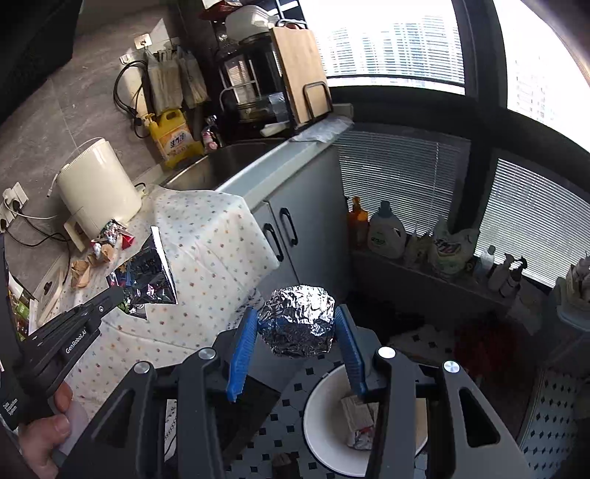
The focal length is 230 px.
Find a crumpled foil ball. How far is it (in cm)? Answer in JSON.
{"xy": [299, 321], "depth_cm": 10.6}
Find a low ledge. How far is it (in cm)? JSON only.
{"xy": [393, 274], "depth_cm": 93.2}
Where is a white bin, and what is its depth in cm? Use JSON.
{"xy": [328, 416], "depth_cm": 44.3}
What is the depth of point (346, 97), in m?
0.629
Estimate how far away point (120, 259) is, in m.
0.391
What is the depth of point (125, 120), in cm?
55.3
